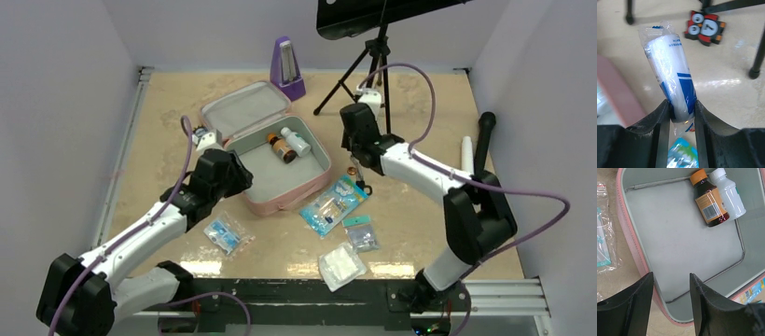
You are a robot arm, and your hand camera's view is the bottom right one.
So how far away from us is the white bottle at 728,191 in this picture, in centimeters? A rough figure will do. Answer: 26 centimeters
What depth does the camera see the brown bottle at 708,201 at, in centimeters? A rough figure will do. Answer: 24 centimeters
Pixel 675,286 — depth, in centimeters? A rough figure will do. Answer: 26 centimeters
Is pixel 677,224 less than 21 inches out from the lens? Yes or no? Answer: yes
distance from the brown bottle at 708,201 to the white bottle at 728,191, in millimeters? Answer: 50 millimeters
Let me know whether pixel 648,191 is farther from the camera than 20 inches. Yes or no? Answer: no
